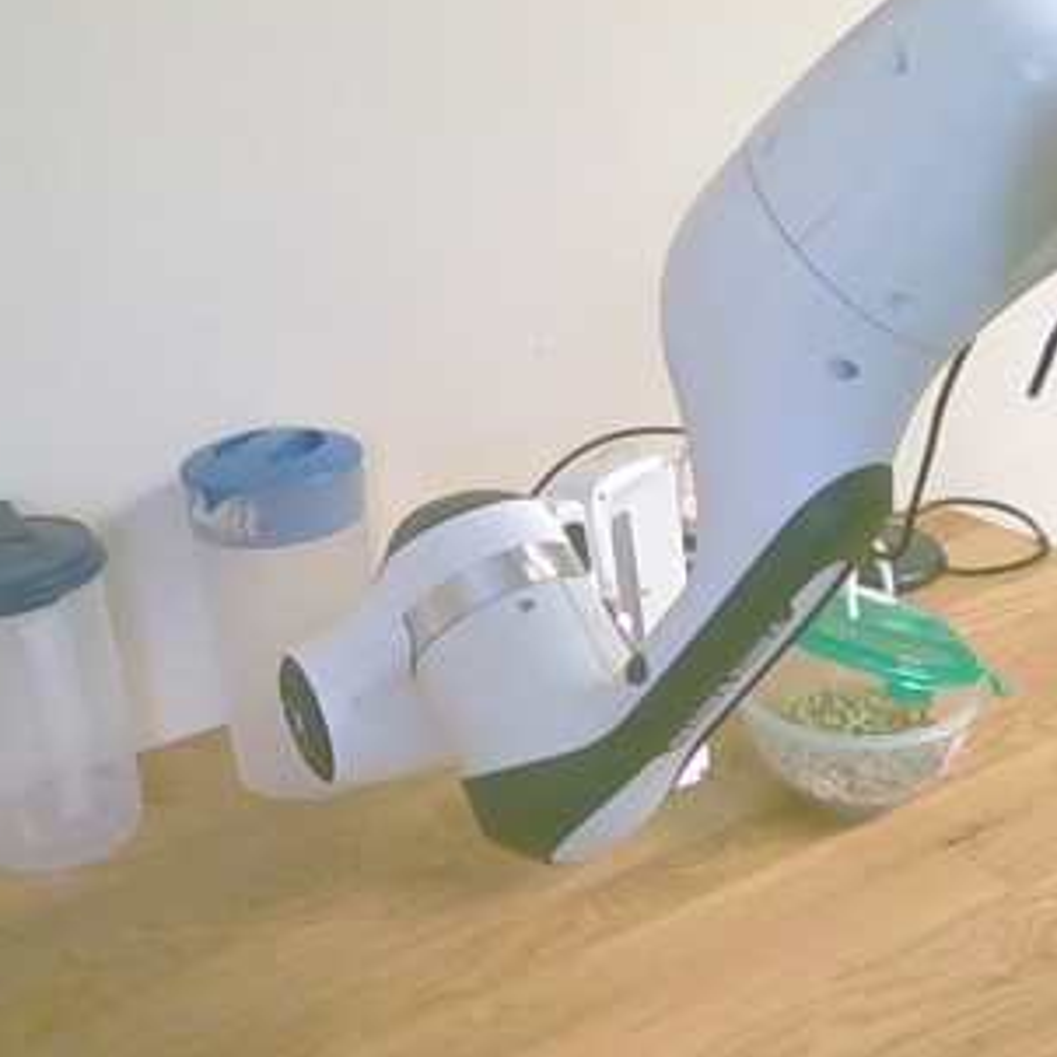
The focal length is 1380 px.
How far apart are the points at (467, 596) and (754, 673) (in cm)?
13.8
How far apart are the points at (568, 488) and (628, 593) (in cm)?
7.0
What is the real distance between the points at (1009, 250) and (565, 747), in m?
0.27
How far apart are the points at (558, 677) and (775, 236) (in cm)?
22.7
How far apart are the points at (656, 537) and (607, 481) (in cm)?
5.2
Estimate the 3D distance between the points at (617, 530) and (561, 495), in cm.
3.8
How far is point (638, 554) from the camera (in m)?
0.80
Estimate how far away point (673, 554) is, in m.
0.81
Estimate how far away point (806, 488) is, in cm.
50.2
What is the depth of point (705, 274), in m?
0.49
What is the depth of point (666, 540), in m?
0.81
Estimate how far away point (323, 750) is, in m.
0.69
